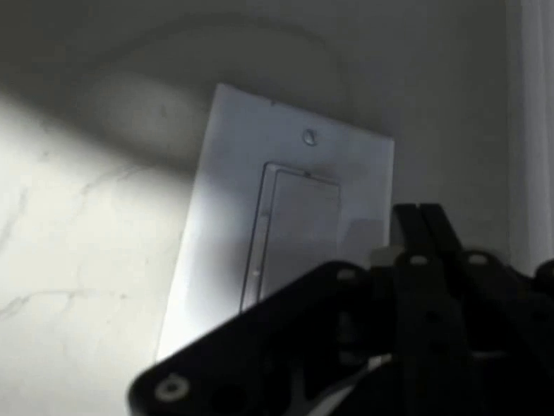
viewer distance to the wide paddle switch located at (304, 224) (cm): 20
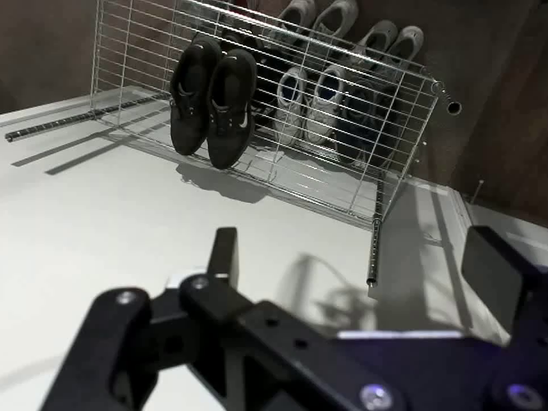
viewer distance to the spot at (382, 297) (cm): 55
